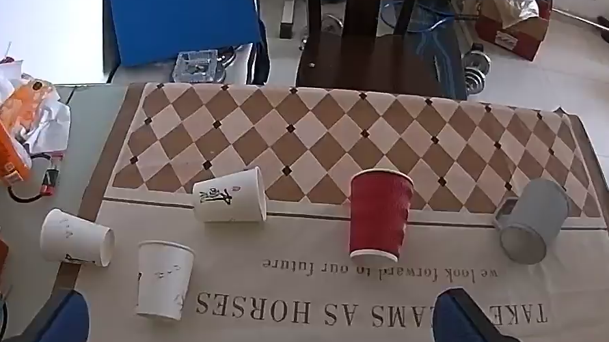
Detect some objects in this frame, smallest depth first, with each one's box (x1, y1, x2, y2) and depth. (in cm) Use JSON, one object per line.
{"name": "gray mug", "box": [496, 178, 571, 264], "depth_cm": 47.3}
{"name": "white paper cup", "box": [137, 241, 195, 320], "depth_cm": 47.8}
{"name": "white paper cup", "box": [40, 209, 114, 267], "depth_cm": 50.6}
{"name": "red paper cup", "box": [349, 169, 414, 262], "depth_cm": 50.8}
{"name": "white paper cup", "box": [192, 167, 267, 223], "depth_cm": 53.4}

